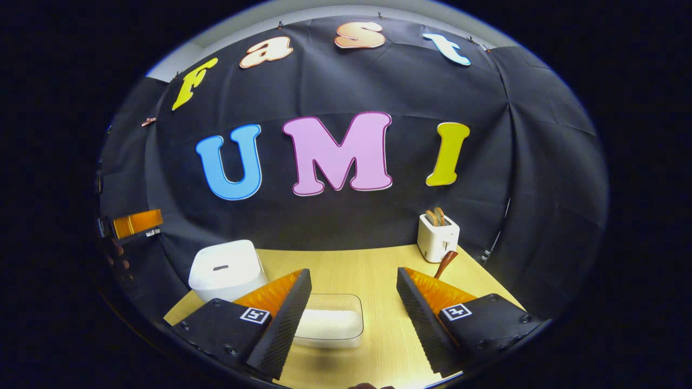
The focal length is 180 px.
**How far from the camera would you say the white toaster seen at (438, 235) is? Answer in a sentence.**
Relative to the camera, the white toaster seen at (438, 235) sits at a depth of 549 mm.

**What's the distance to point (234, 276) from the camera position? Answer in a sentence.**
From the viewpoint of this photo, point (234, 276) is 308 mm away.

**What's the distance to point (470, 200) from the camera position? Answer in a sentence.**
Point (470, 200) has a depth from the camera of 650 mm.

